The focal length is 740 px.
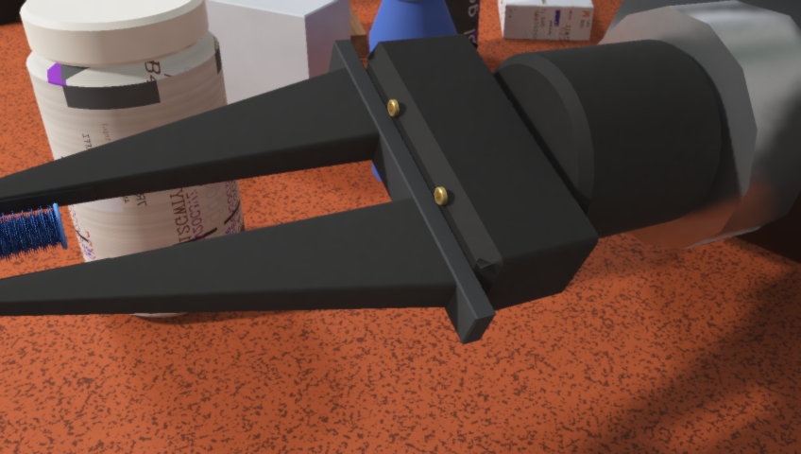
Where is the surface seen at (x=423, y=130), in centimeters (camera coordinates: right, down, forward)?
(0.7, -2.7, 21.0)

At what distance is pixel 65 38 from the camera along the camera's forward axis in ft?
0.79

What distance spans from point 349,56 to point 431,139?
0.148ft

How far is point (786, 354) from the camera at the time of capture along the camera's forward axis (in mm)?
291

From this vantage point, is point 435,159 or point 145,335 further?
point 145,335

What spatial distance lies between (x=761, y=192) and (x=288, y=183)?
24.4cm

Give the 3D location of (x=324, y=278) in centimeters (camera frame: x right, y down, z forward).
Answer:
(-1.9, 1.3, 18.1)

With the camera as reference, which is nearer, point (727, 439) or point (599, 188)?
point (599, 188)

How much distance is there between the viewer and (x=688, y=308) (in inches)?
12.36

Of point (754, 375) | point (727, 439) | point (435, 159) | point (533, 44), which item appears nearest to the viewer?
point (435, 159)

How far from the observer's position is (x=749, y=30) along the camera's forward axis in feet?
0.75

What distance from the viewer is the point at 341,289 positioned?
181 mm

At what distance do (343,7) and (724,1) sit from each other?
0.700 feet

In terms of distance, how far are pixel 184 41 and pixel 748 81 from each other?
18.2cm

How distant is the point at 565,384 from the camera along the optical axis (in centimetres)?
27.7

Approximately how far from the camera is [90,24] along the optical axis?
238 millimetres

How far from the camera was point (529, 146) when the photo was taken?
0.701ft

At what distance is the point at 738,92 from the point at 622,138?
42 mm

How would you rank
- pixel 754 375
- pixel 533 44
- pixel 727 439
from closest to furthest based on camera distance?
1. pixel 727 439
2. pixel 754 375
3. pixel 533 44

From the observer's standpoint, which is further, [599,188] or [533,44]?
[533,44]

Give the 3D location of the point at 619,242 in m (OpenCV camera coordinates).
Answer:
(0.105, 0.007, 0.354)

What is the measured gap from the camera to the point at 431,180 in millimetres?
204

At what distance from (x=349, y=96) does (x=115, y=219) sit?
0.364 ft
